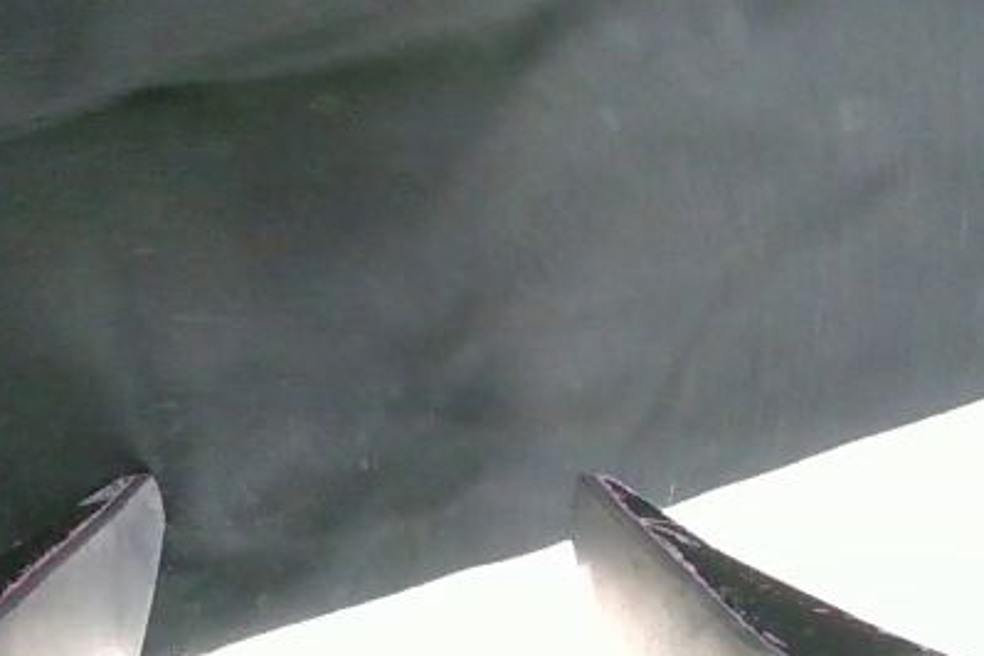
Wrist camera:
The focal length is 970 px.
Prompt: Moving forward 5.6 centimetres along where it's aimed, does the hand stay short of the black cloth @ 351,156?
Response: No.

